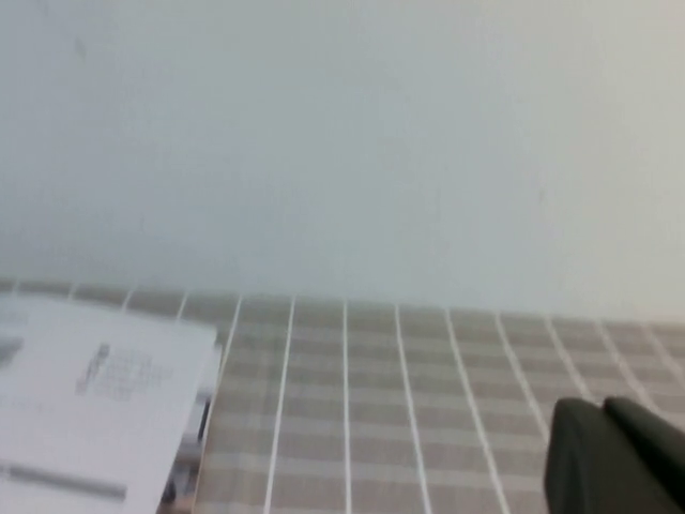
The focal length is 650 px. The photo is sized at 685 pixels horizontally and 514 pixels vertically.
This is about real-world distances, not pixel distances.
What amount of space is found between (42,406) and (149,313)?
0.166m

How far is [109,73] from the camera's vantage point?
522 mm

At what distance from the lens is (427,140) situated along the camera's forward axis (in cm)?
55.8

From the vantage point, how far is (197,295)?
0.599m

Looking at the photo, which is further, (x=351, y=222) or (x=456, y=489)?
(x=351, y=222)

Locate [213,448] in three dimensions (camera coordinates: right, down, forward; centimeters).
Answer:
(-8.2, 11.5, 42.2)

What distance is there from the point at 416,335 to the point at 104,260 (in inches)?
11.49

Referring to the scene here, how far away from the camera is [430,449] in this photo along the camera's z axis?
44.3cm

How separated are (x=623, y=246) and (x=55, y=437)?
0.504 m

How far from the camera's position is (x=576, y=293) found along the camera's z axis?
2.076ft

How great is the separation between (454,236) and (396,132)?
0.374ft

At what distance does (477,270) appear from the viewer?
0.617 meters

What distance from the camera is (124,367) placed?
451 millimetres

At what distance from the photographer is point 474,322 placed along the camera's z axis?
60.6 cm

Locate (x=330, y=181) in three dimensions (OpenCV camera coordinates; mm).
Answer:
(-9, -79, 572)

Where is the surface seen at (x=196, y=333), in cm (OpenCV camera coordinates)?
(-11.0, 4.8, 49.8)

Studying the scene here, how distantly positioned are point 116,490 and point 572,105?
0.452 m

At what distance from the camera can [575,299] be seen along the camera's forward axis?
63.5cm

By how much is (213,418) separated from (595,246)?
38.6 centimetres

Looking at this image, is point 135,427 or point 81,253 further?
point 81,253

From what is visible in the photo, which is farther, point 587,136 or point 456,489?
point 587,136
